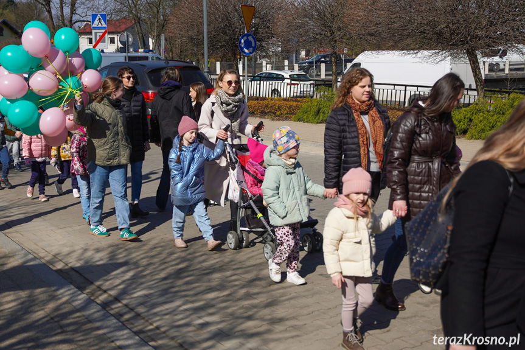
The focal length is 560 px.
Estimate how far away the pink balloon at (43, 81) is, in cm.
630.5
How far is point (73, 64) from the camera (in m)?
6.797
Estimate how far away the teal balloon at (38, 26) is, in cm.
660.2
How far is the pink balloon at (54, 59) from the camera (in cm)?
646.1
